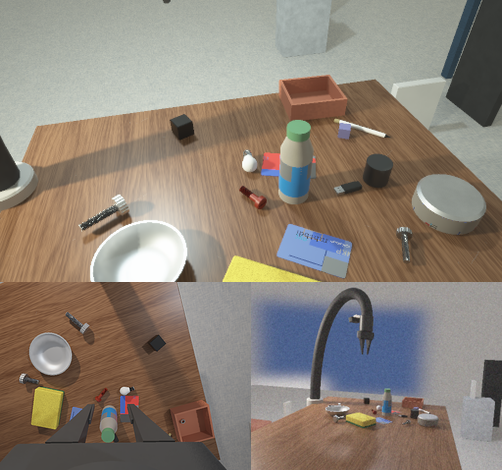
**depth of the bulb at <126, 390>
[millimetres] Answer in JSON.**
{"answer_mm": 432}

**Need depth of the card at <123, 406> from the camera. [millimetres] Answer in JSON.**
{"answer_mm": 465}

**So how far away from us is the bolt at <101, 395> in this picture? [millimetres] Answer in JSON.**
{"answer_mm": 437}

**For this image, determine the depth of the bottle at <108, 423>. [millimetres] Answer in JSON.**
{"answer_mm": 368}

**Give me the range from the camera to the sponge at <47, 407>. [millimetres] Answer in JSON.**
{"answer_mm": 420}

**What's the distance to the bowl at <50, 353> from the camera position? [millimetres] Answer in JSON.**
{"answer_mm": 411}

**Please report the distance between the lens and the block at <156, 343>. [millimetres] Answer in JSON.**
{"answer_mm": 400}

